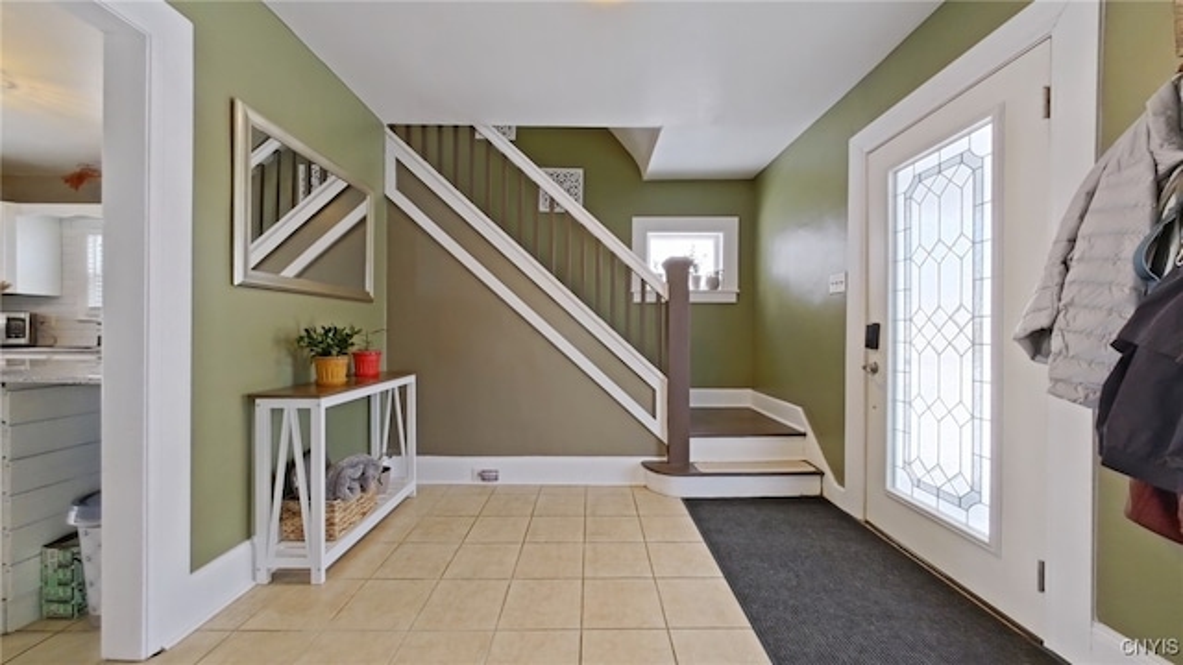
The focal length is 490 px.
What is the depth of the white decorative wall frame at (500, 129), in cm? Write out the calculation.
Edges: (473, 133), (516, 133)
Real span ~ 37.1 cm
Apparent span = 516 - 473 = 43 px
Distance = focal length * real span / apparent span = 490 * 37.1 / 43 = 422.8 cm
